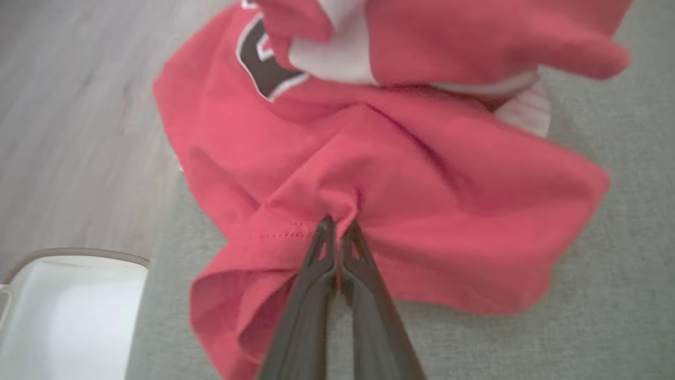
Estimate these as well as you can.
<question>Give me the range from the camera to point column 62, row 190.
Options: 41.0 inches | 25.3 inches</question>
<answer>25.3 inches</answer>
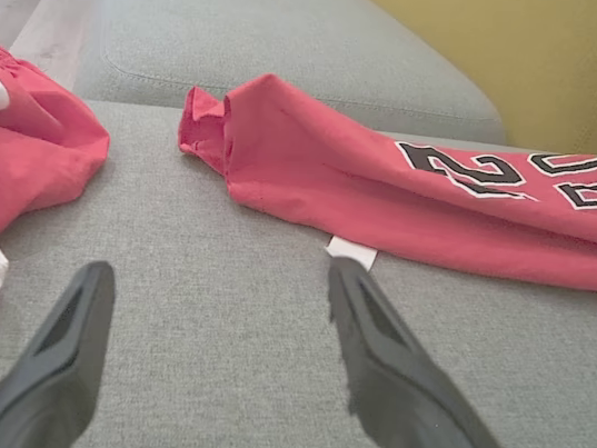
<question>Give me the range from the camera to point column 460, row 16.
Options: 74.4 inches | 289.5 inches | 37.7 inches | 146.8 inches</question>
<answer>37.7 inches</answer>
